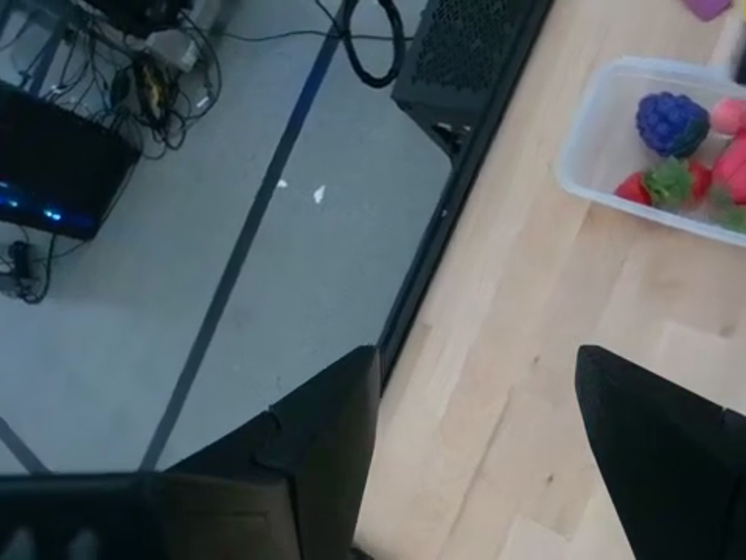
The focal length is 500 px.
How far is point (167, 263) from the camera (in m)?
1.96
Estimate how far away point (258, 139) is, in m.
1.86
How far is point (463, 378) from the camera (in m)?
0.47
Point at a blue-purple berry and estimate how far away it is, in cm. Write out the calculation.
Position in the image: (670, 122)
Edge pixels: (672, 92), (672, 156)
Size in pixels = 156 - 92 = 64 px
Physical size ≈ 5.0 cm
Distance from the camera = focal length * physical size / size in pixels = 500 * 5.0 / 64 = 39.1 cm
